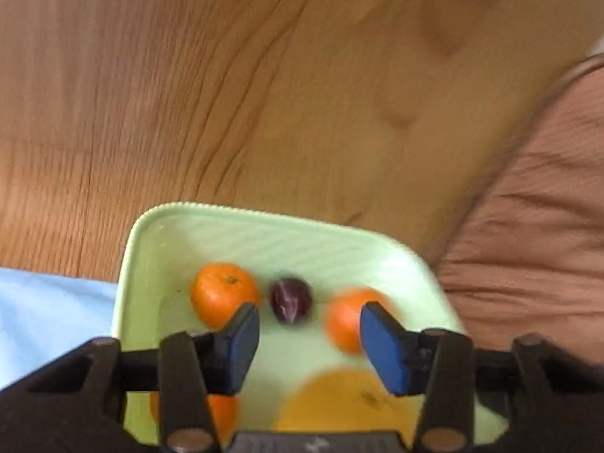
In terms of the image's left and right, which way does the large yellow fruit at x=344, y=400 go to reach the pale green tray at x=247, y=231?
left
In camera-relative terms, what left/right, up/down and forward/back movement carries the dark plum at x=290, y=299 to the position of the pale green tray at x=247, y=231? Answer in cm. No need to be exact.
left 2 centimeters / up 4 centimeters / forward 1 centimeter
Quick one: is the pale green tray at x=247, y=231 farther from the lens than the large yellow fruit at x=344, y=400, or closer?
farther
Is the dark plum too wide to go between the gripper's fingers at their full opening of 4 centimeters? (yes/no)
no
In the image, should the large yellow fruit at x=344, y=400 move up or down to reach the dark plum?
up
